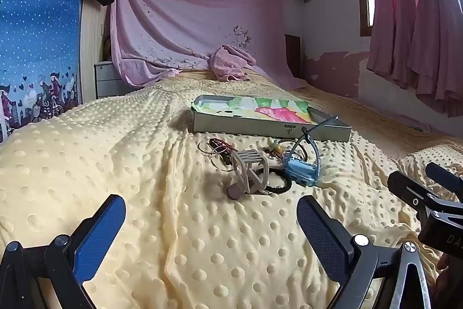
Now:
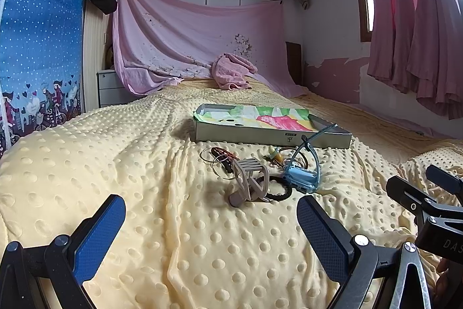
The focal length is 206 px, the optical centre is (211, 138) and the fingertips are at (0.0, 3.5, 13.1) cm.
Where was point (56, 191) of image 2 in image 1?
[49, 184]
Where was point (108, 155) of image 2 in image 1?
[104, 147]
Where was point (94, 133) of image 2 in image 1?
[90, 124]
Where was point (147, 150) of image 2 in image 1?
[144, 141]
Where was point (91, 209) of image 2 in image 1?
[86, 203]
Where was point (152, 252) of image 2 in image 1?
[149, 246]
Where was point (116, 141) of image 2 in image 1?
[112, 132]
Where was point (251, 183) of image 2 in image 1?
[250, 175]
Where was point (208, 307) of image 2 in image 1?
[206, 303]
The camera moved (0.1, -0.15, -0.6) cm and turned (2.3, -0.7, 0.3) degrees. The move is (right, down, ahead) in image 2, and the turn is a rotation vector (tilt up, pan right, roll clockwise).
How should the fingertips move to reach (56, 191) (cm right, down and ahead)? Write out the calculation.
Match in image 1: (49, 184)
Lens distortion: too large to triangulate
Depth ≈ 11.3 cm
Right of the camera ≈ -11.2 cm
Down from the camera ≈ 3.8 cm
From the fingertips = (right, down, depth) - fingertips = (-11.2, 3.8, 11.3) - (0.0, 3.5, 13.1) = (-11.2, 0.3, -1.8) cm
Between the fingers? no
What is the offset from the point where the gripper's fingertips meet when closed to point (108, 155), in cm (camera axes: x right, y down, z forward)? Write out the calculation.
Match in image 1: (104, 147)
Lens distortion: too large to triangulate
Depth ≈ 23.5 cm
Right of the camera ≈ -13.0 cm
Down from the camera ≈ 2.2 cm
From the fingertips = (right, down, depth) - fingertips = (-13.0, 2.2, 23.5) - (0.0, 3.5, 13.1) = (-13.0, -1.3, 10.4) cm
Between the fingers? no
